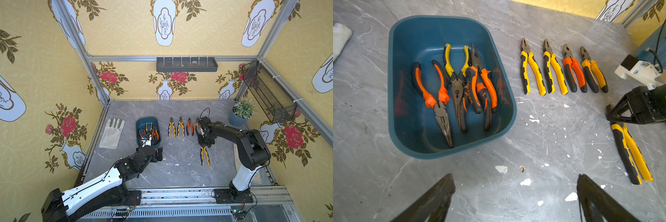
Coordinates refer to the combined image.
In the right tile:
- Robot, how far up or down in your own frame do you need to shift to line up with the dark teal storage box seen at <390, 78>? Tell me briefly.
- I'd say 46 mm up.
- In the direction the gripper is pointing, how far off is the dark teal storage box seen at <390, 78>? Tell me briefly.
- Estimated 106 mm.
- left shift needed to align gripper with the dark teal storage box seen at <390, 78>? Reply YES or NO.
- YES.
